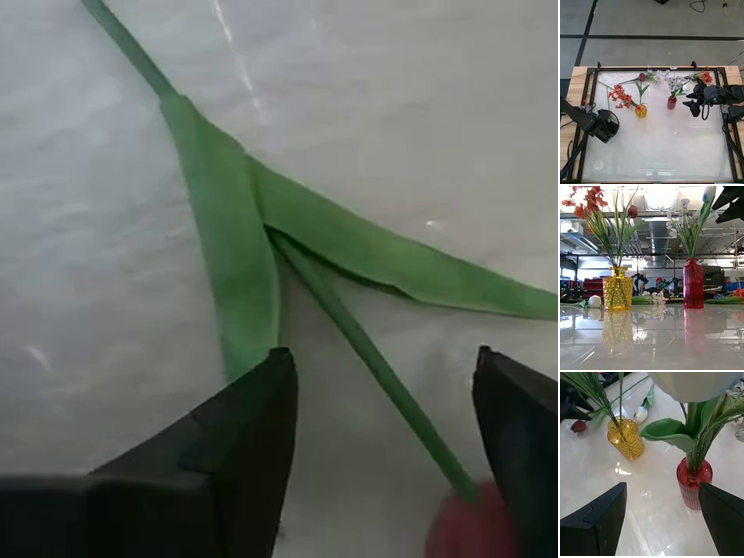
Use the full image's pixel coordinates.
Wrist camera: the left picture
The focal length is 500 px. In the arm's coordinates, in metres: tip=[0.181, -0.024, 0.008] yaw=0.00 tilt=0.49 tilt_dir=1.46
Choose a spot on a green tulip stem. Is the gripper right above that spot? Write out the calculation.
Green tulip stem: at (374, 363)
Going straight down, the gripper lands at: (378, 369)
Error right in the picture ≈ -0.001 m
Error up in the picture ≈ 0.001 m
Picture right, in the arm's axes = (cos(yaw), sin(yaw)) = (cos(0.00), sin(0.00)) = (1.000, 0.000)
Picture up, in the arm's axes = (-sin(yaw), cos(yaw)) = (0.000, 1.000)
Move = error right · picture right + error up · picture up = -0.001 · (1.000, 0.000) + 0.001 · (0.000, 1.000) = (-0.001, 0.001) m
Goal = tip + move = (0.181, -0.024) + (-0.001, 0.001) = (0.180, -0.023) m
Distance to move = √((-0.001)² + 0.001²) = 0.001 m
Lined up (within 0.02 m)? 0.001 < 0.02, so yes
